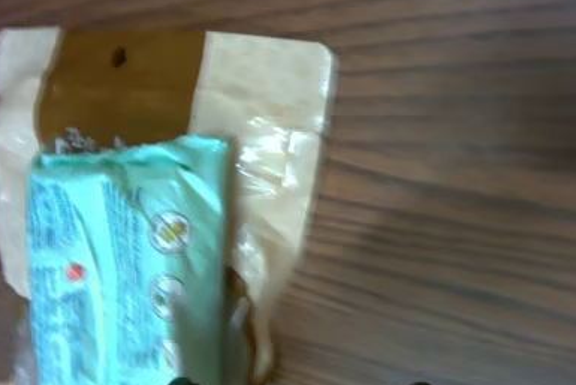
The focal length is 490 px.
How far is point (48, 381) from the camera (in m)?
0.170
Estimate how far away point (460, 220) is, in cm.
14.9
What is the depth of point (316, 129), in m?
0.161
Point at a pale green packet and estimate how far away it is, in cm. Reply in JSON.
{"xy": [127, 207], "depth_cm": 15.1}
